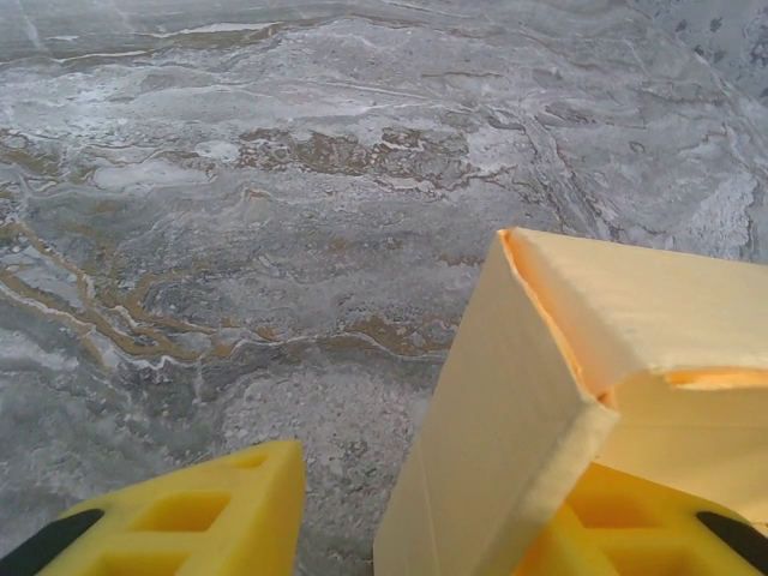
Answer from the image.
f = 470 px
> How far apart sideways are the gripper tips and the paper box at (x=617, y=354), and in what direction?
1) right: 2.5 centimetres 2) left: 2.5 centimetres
1
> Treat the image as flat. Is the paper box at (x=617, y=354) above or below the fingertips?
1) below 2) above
2
